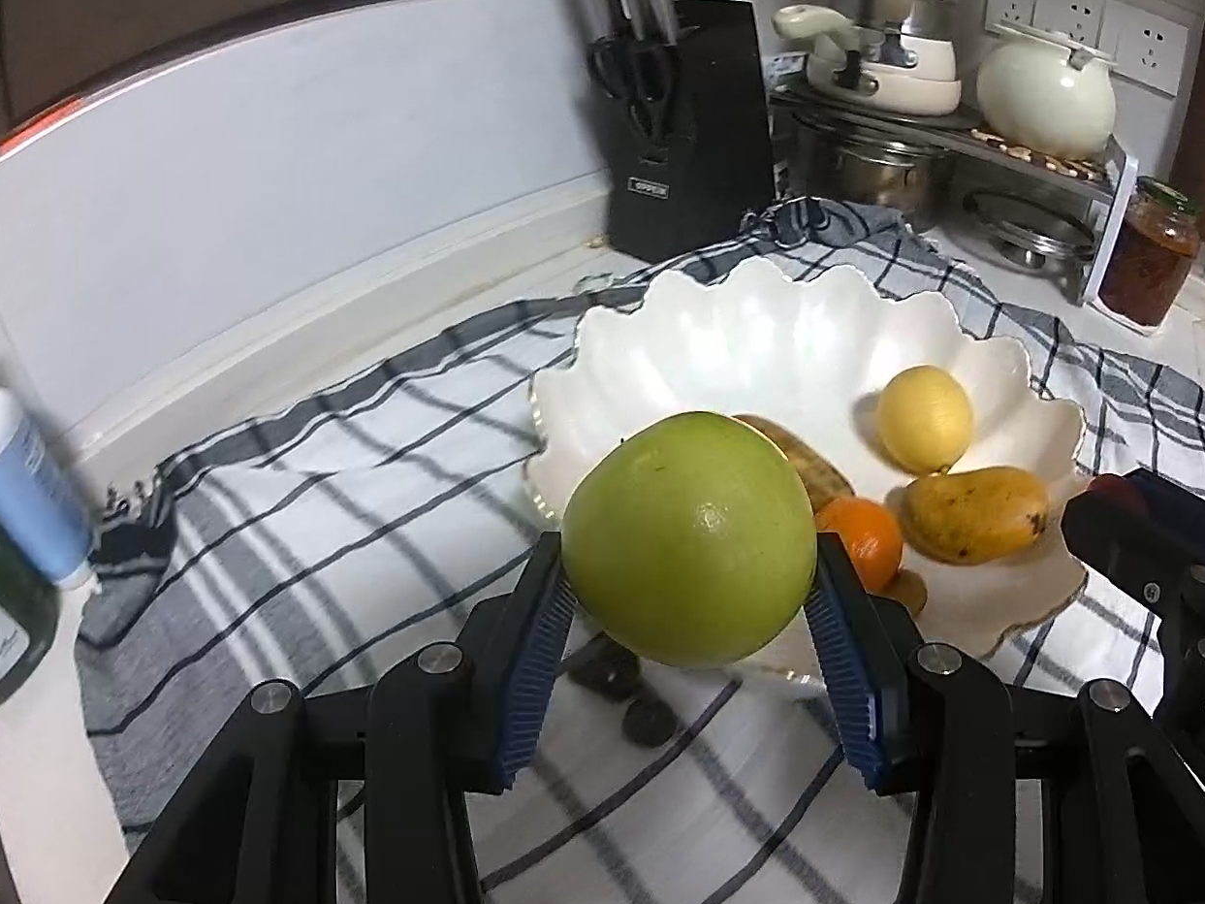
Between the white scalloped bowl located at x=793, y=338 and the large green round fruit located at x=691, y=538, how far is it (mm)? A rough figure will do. Approximately 305 millimeters.
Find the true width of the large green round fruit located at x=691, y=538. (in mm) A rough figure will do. My estimate is 45 millimeters.
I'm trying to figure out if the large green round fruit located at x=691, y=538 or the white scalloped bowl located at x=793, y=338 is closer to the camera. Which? Looks like the large green round fruit.
